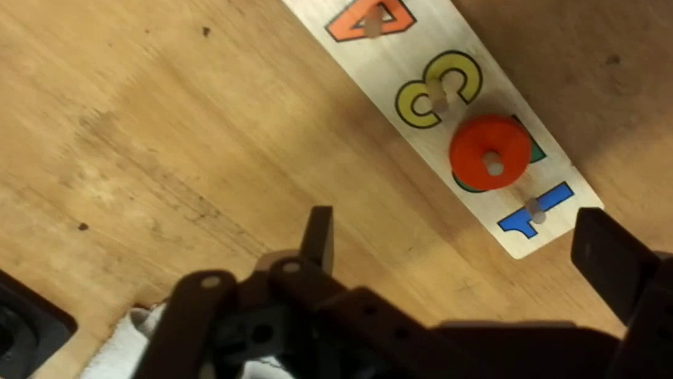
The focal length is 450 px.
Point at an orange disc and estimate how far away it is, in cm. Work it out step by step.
Position in the image: (489, 134)
Endpoints: (449, 152), (531, 152)
Span in the image = 531 - 449 = 82 px
Actual span ≈ 3.8 cm
Depth = focal length * actual span / span in the image = 450 * 3.8 / 82 = 20.9 cm
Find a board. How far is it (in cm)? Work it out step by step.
Position in the image: (427, 46)
Endpoints: (376, 106), (468, 24)
Span in the image = sqrt((468 - 376)^2 + (106 - 24)^2) = 123 px
Actual span ≈ 5.6 cm
Depth = focal length * actual span / span in the image = 450 * 5.6 / 123 = 20.5 cm
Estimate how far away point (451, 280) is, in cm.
26.6
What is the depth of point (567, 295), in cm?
26.7
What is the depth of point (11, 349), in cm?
29.1
